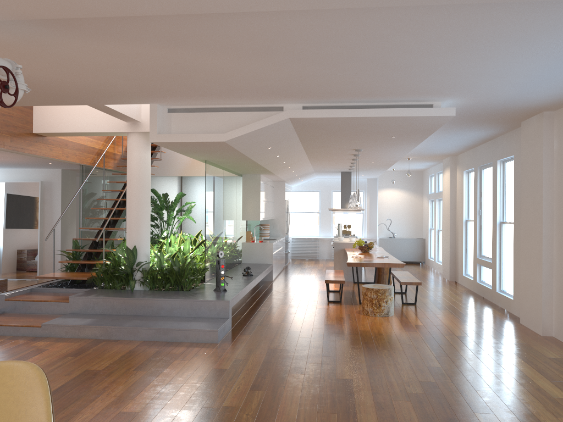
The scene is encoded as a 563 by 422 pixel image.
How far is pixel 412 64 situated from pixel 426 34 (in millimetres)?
679

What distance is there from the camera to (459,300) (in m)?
8.19

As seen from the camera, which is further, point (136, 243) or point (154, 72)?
point (136, 243)

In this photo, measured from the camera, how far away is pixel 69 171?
1063 centimetres

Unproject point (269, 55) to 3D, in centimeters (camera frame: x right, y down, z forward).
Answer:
(-9, -123, 385)

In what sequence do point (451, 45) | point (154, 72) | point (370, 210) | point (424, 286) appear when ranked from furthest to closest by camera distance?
point (370, 210)
point (424, 286)
point (154, 72)
point (451, 45)

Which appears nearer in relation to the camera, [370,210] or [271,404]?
[271,404]

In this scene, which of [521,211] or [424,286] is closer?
[521,211]

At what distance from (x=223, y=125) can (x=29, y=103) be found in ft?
7.39

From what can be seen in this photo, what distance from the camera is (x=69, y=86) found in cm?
485

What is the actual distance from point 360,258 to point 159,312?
3521 mm

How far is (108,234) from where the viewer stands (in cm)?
812

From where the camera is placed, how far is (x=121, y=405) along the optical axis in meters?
3.69

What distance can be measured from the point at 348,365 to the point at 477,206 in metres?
5.43

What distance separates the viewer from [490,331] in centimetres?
610

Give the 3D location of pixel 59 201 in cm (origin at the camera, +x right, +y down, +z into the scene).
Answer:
(-470, -19, 1034)

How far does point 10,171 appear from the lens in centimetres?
1046

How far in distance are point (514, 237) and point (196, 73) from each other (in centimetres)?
524

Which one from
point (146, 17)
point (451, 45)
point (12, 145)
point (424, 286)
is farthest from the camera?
point (424, 286)

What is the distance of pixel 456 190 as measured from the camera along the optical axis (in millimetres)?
10555

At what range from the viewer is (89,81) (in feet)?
15.2

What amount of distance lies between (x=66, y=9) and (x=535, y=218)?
5.63m

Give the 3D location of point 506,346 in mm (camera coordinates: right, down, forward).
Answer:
(2484, 1501, 5380)
